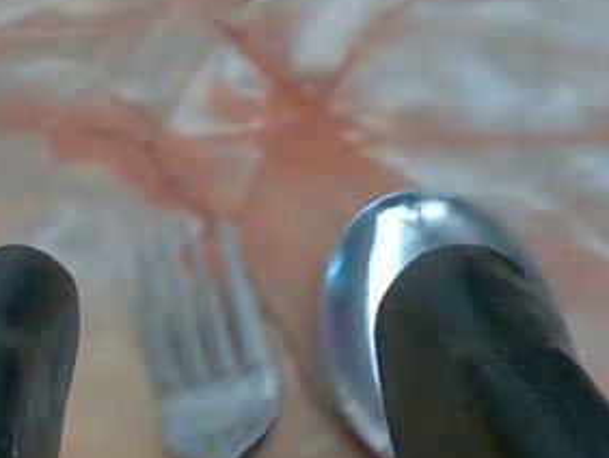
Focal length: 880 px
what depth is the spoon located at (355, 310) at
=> 16.6 centimeters
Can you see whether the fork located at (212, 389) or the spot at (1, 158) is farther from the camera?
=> the spot at (1, 158)
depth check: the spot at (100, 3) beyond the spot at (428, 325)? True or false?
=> true
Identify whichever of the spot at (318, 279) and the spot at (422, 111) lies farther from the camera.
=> the spot at (422, 111)
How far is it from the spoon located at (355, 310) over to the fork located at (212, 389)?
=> 3.3 centimeters
